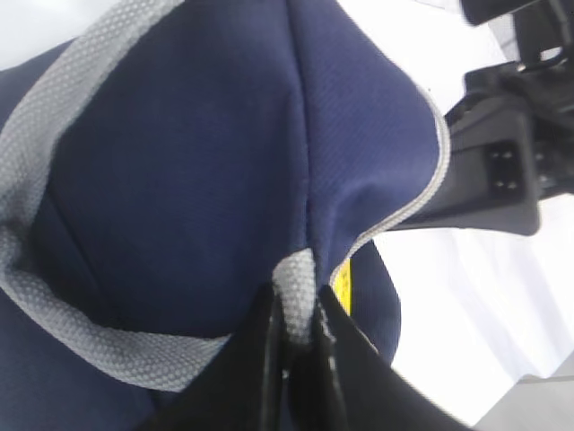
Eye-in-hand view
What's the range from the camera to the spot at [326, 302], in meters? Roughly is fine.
0.11 m.
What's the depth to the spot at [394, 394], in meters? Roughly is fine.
0.07 m.
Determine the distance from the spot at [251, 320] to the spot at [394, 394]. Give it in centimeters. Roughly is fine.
4 cm.
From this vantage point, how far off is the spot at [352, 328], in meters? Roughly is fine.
0.09 m.
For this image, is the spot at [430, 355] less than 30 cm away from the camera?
Nope.
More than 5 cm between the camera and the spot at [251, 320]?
Yep.
